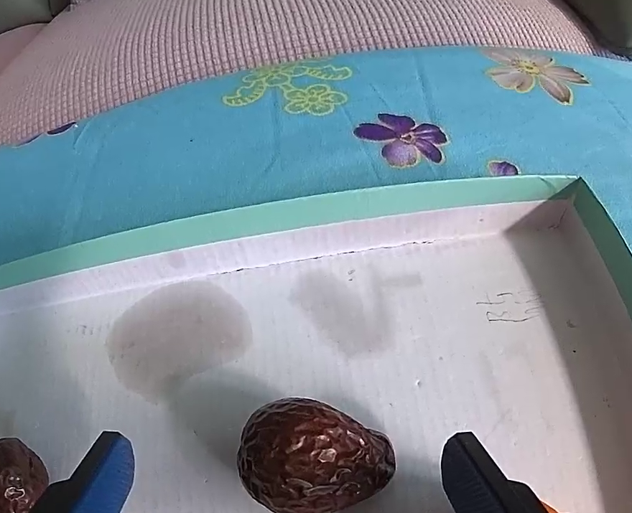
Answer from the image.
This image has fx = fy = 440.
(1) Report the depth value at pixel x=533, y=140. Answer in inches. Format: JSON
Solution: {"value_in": 8.7}
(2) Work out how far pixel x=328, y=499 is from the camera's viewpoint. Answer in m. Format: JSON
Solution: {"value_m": 0.106}
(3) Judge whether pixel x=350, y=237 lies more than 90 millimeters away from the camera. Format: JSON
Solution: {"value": true}
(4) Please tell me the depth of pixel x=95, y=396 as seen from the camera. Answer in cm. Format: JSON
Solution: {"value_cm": 15.0}
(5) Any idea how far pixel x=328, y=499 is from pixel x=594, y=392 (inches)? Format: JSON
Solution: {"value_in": 4.2}
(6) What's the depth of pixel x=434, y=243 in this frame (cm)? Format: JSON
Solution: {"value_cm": 18.1}
